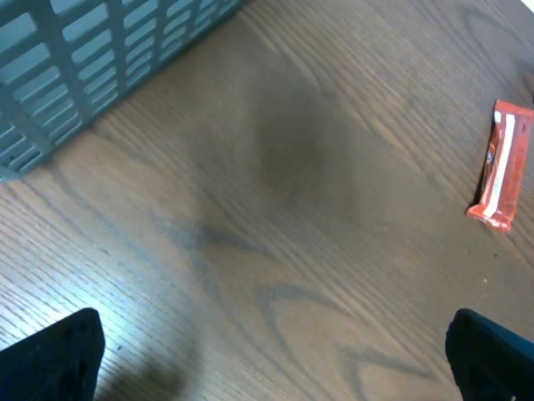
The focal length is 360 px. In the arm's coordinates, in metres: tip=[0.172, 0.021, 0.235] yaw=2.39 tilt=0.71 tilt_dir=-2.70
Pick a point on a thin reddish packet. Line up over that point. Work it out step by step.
Thin reddish packet: pixel (494, 211)
Where the gripper would land: (189, 288)
Gap right in the picture ≈ 0.355 m
Gap up in the picture ≈ 0.090 m
Picture right, in the arm's axes = (cos(yaw), sin(yaw)) = (cos(2.39), sin(2.39)) = (-0.731, 0.683)
Picture up, in the arm's axes = (-sin(yaw), cos(yaw)) = (-0.683, -0.731)
Move = gap right * picture right + gap up * picture up = 0.355 * (-0.731, 0.683) + 0.090 * (-0.683, -0.731) = (-0.321, 0.177) m
New position = tip + move = (0.172, 0.021) + (-0.321, 0.177) = (-0.149, 0.198) m
Distance to move = sqrt((-0.321)^2 + 0.177^2) = 0.367 m
Lined up before the move (within 0.02 m)? 0.367 >= 0.02, so no
